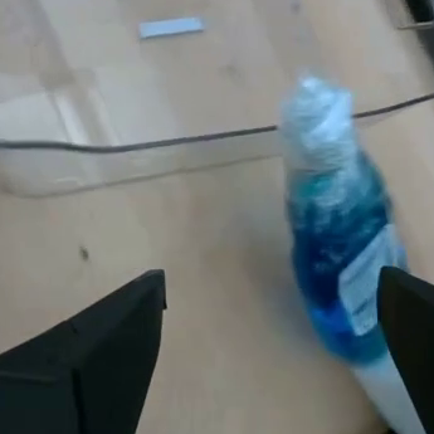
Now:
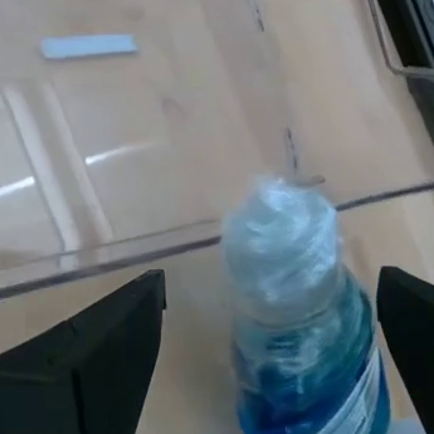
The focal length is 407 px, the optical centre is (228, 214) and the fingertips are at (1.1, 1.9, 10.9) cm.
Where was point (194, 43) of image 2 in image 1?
[246, 22]
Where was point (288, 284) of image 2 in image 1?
[320, 137]
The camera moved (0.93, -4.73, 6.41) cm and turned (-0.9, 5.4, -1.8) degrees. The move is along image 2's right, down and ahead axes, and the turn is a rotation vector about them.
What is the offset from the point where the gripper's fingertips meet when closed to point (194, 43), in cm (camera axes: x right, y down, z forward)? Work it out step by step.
Match in image 1: (246, 22)
Lens distortion: small
Without the rotation = (246, 22) rotated by (0.9, -5.4, 1.8) degrees = (214, 14)
Parallax in y = 14 - 43 = -29 px
Pixels from centre = 14 - 214 = -200 px
Depth = (focal length · move down - pixels from centre · move ahead) / parallax = (407 · (-4.73) - (-200) · 6.41) / (-29) = (-1925.11 - (-1282)) / (-29) = -643.11 / (-29) = 22.2 cm
Right of the camera = (x - centre x) · depth / focal length = (194 - 228) · 22.2 / 407 = -1.9 cm
Down from the camera = (y - centre y) · depth / focal length = (43 - 214) · 22.2 / 407 = -9.3 cm
From the fingertips = (right, down, depth) - fingertips = (-1.9, -9.3, 22.2) - (1.1, 1.9, 10.9) = (-3.0, -11.2, 11.3) cm
Is that point where the fingertips would close? no
